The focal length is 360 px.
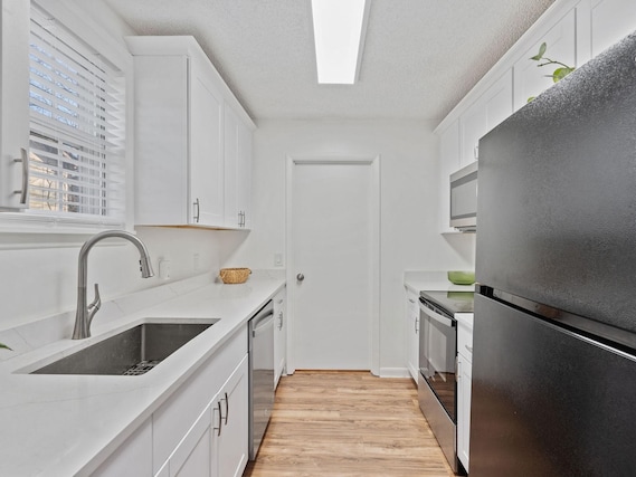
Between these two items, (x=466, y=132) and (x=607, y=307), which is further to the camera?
(x=466, y=132)

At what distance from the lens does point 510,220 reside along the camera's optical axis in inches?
28.6

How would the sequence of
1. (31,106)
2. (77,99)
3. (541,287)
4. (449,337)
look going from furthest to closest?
1. (449,337)
2. (77,99)
3. (31,106)
4. (541,287)

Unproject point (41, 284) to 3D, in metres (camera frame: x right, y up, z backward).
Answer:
(-0.98, -0.16, -1.32)

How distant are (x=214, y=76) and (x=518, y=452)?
7.29ft

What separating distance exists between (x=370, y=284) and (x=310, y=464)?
64.7 inches

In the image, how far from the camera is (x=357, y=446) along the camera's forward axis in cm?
212

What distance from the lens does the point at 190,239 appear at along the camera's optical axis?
8.53 feet

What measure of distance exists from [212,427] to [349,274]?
7.07 feet

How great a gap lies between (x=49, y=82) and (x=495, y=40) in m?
2.11

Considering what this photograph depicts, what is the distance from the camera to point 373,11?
5.54 ft

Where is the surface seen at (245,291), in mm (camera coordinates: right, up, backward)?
(-509, -371, -2556)

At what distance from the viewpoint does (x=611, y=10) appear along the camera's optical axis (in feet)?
3.77

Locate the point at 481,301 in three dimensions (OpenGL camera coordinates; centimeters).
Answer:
(40, -15, -87)

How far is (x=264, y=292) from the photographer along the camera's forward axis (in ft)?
8.16

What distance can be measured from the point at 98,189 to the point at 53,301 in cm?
53

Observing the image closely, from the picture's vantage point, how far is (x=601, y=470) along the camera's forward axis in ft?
1.50

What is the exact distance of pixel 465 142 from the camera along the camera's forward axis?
2520 millimetres

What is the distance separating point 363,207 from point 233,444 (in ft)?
7.42

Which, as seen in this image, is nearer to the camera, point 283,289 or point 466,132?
point 466,132

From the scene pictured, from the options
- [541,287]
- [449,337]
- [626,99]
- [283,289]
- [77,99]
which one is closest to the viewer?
[626,99]

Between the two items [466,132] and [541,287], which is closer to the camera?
[541,287]

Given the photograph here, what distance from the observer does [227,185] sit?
2.48 m
